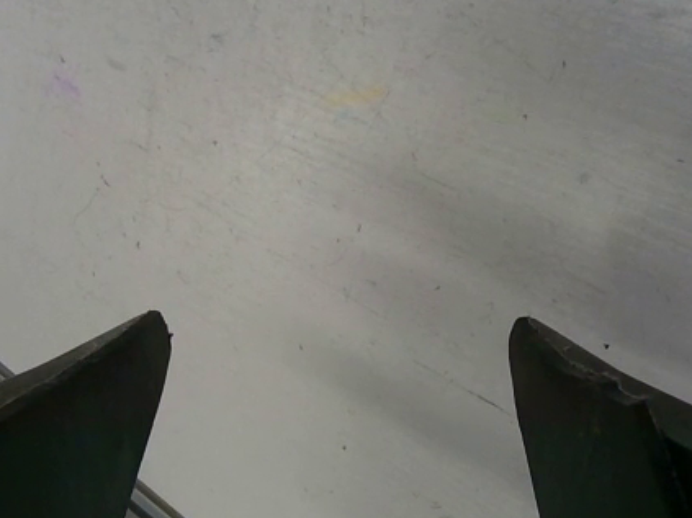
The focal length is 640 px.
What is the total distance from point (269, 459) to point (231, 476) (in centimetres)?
3.0

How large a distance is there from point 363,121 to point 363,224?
3.5 centimetres

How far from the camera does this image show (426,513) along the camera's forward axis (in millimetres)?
240

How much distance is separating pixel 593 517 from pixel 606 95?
0.115 metres

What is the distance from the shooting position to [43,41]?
0.295m

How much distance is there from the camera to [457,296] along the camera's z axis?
209mm

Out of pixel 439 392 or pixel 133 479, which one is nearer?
pixel 133 479

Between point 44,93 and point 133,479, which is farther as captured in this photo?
point 44,93

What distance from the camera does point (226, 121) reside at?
0.245 m

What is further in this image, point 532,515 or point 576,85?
point 532,515

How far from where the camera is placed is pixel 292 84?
224 mm

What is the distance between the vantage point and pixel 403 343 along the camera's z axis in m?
0.226

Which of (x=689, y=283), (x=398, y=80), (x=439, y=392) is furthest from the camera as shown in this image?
(x=439, y=392)

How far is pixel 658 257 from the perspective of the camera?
171mm

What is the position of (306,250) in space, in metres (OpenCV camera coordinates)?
(-0.014, -0.003, 0.240)

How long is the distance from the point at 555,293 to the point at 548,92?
0.059 m

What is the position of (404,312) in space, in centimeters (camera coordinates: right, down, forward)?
(2.1, 1.9, 22.2)

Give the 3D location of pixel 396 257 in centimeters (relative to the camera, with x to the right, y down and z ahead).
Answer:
(1.7, -0.1, 21.8)

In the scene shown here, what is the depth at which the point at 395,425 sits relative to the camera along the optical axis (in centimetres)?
23.7

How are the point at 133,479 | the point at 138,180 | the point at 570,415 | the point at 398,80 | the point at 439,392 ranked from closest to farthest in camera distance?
the point at 570,415 → the point at 133,479 → the point at 398,80 → the point at 439,392 → the point at 138,180

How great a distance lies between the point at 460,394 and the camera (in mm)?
218

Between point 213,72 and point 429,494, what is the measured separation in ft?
0.582

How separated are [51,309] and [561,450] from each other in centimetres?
31.1
